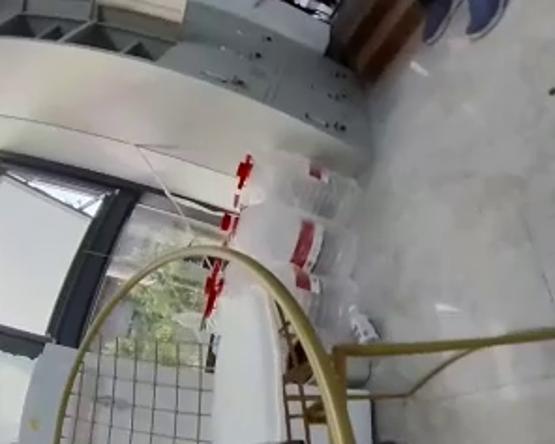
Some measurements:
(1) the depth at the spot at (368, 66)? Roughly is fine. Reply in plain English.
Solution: The depth is 143 centimetres.
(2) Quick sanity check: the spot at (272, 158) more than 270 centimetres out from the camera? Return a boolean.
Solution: False
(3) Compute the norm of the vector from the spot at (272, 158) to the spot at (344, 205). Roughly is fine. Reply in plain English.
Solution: ~33 centimetres
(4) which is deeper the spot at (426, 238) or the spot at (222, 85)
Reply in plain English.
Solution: The spot at (222, 85) is the farther one.
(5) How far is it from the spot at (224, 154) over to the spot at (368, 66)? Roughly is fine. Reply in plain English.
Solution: It's about 87 centimetres.
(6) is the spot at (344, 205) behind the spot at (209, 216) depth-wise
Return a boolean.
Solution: False
